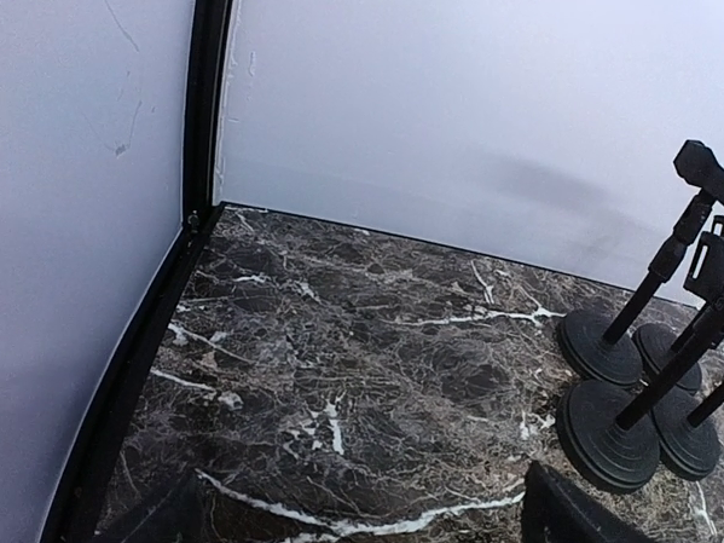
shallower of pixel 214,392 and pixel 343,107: Pixel 214,392.
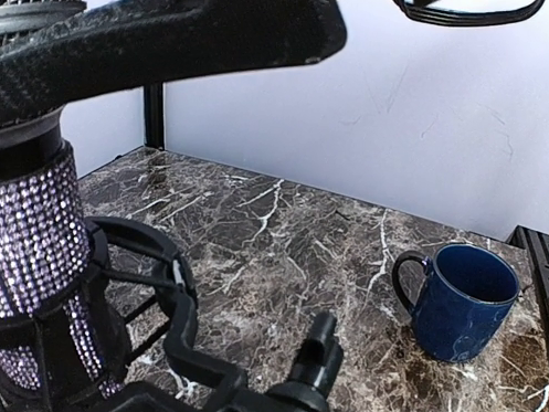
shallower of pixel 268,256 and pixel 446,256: Pixel 446,256.
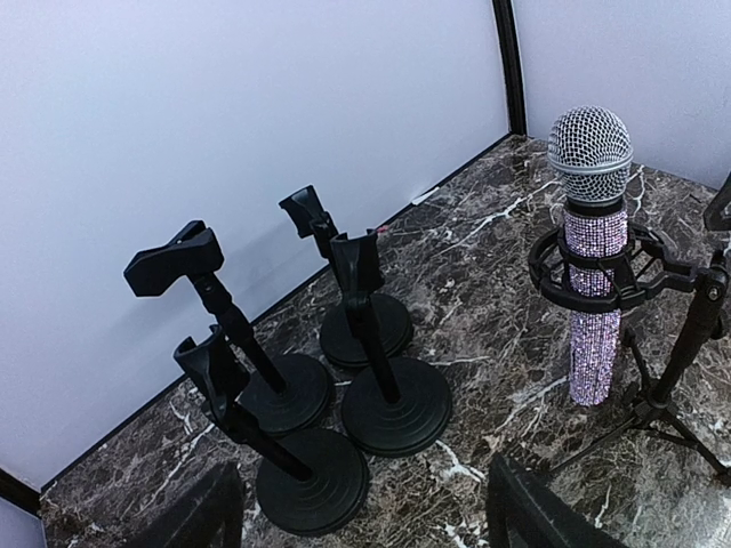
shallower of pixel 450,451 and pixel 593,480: Pixel 593,480.
